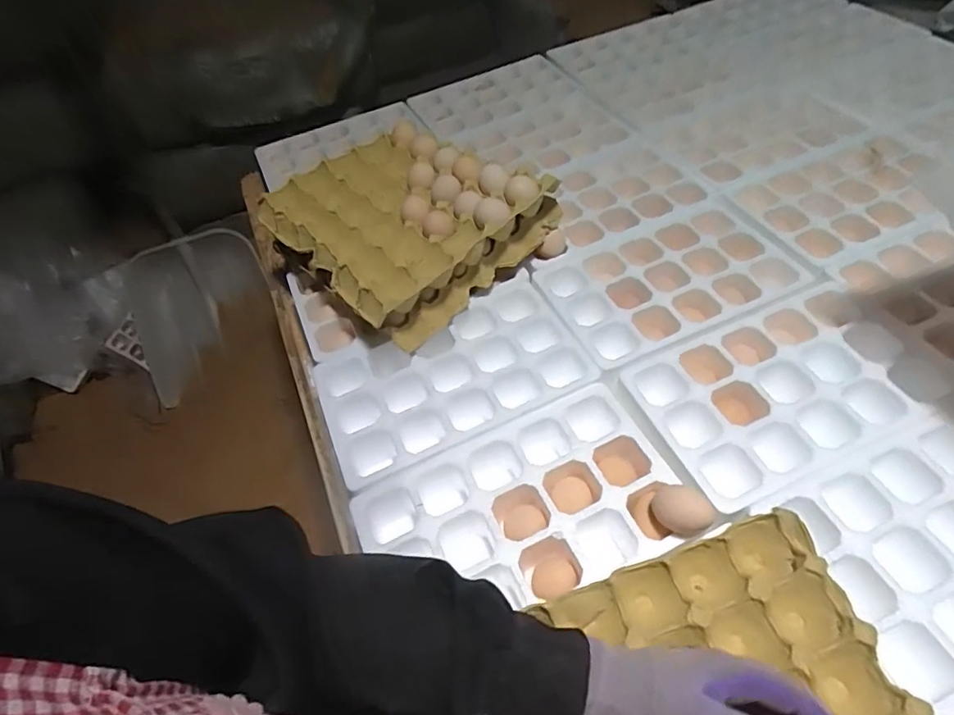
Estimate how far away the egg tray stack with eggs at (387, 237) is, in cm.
71.8
